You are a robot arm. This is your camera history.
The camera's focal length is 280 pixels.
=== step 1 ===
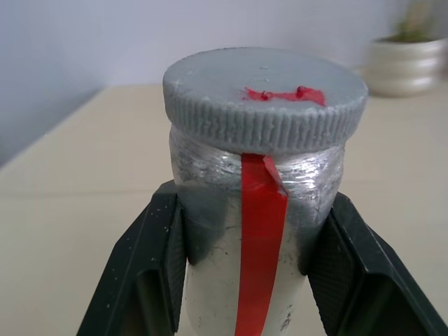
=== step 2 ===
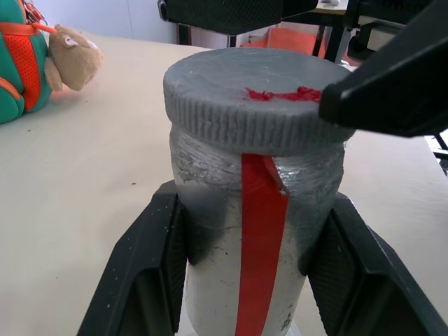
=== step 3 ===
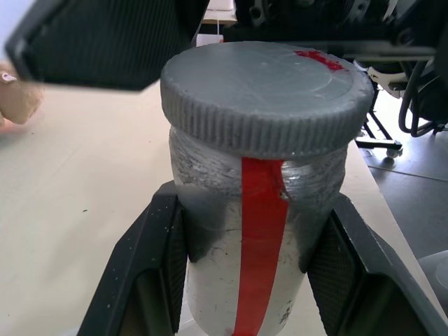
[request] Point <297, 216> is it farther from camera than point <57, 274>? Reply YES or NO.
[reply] NO
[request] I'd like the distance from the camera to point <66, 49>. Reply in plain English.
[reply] From where the picture was taken, point <66, 49> is about 73 mm away.
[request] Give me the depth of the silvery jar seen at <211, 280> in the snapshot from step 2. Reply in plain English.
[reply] The silvery jar seen at <211, 280> in the snapshot from step 2 sits 76 mm from the camera.
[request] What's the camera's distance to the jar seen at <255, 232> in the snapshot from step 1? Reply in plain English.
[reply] As far as I can tell, the jar seen at <255, 232> in the snapshot from step 1 is 63 mm from the camera.
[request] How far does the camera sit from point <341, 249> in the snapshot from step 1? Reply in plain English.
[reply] Along the camera's viewing axis, point <341, 249> in the snapshot from step 1 is 63 mm out.
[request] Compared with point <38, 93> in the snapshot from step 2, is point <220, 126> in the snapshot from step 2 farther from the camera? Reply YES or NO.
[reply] NO
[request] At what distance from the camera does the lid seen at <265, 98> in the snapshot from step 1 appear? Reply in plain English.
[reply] The z-distance from the camera to the lid seen at <265, 98> in the snapshot from step 1 is 58 mm.
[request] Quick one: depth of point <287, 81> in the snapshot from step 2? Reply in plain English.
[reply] In camera coordinates, point <287, 81> in the snapshot from step 2 has a depth of 65 mm.
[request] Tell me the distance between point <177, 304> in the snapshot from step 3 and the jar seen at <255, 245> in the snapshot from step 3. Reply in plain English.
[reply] The jar seen at <255, 245> in the snapshot from step 3 lies at a distance from point <177, 304> in the snapshot from step 3 of about 26 mm.
